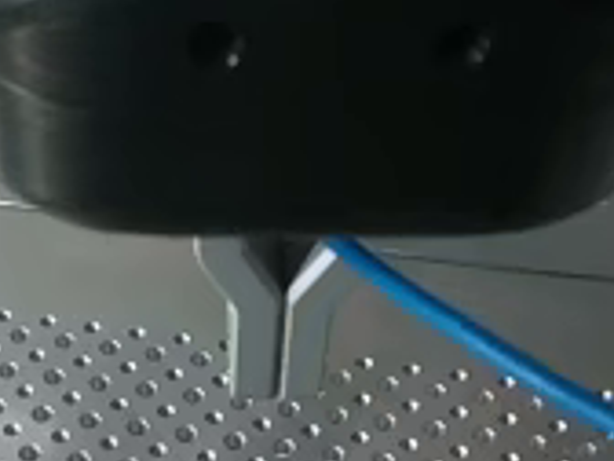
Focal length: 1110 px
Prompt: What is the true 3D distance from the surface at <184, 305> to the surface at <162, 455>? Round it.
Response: 8 cm

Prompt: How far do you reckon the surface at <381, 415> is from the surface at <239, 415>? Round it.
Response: 6 cm

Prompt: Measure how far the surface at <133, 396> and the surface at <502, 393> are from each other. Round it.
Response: 16 cm

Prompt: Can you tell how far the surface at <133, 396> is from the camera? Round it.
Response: 45 cm

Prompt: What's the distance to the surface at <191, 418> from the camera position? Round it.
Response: 45 cm

